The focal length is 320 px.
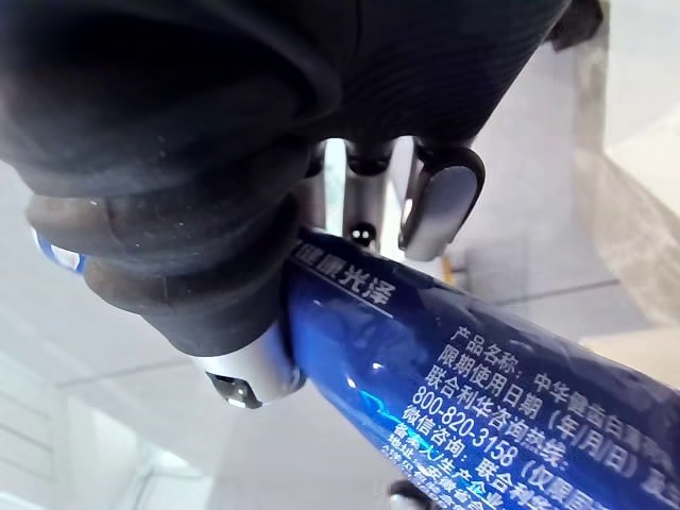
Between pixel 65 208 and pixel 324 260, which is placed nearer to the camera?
pixel 65 208

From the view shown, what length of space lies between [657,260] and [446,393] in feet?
1.48

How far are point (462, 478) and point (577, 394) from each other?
0.03 m

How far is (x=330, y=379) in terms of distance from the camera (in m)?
0.08

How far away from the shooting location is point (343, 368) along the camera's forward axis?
0.08m

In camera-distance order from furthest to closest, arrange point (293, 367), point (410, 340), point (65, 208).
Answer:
point (293, 367)
point (410, 340)
point (65, 208)

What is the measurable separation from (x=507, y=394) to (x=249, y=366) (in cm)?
6.0

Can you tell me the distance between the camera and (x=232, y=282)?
0.06m

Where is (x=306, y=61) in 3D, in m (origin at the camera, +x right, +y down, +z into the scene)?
(-0.004, -0.031, 0.049)

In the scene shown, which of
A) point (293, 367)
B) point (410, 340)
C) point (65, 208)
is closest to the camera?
point (65, 208)

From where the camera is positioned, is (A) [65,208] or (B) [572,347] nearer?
(A) [65,208]

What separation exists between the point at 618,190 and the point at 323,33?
52.1 centimetres

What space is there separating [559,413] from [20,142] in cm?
10.2

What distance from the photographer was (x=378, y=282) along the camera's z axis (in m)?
0.09

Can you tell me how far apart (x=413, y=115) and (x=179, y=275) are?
59 mm

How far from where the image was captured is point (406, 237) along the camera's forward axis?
116mm

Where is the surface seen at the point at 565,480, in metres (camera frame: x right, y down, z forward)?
(0.046, 0.042, 0.062)

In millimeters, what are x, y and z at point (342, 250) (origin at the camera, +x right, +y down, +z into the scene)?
(3, -5, 95)

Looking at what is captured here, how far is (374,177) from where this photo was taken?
4.22 inches

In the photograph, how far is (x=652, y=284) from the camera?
377 millimetres

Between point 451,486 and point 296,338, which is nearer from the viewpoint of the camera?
point 451,486

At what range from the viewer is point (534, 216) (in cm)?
62.5

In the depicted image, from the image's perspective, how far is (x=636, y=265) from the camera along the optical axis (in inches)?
15.94
